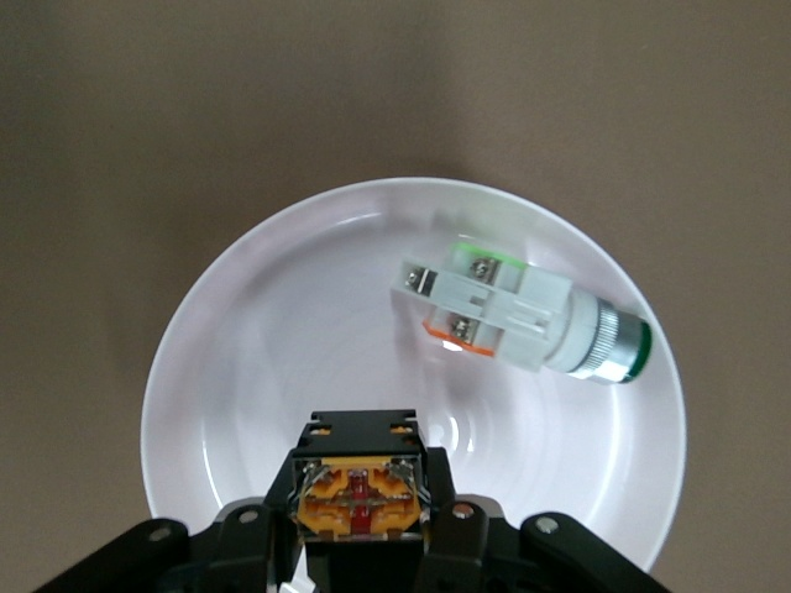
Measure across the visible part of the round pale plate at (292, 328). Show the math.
Actual size: about 17.3 cm
Edges: (161, 342), (680, 385)
Size in the image = sqrt((680 - 161)^2 + (385 - 342)^2) = 521 px
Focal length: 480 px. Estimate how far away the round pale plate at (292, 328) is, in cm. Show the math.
Distance = focal length * actual size / size in the image = 480 * 17.3 / 521 = 15.9 cm
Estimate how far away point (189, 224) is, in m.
0.168
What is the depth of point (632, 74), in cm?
16.5
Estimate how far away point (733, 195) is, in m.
0.170
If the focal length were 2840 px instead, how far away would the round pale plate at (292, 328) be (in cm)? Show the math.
Distance = focal length * actual size / size in the image = 2840 * 17.3 / 521 = 94.3 cm
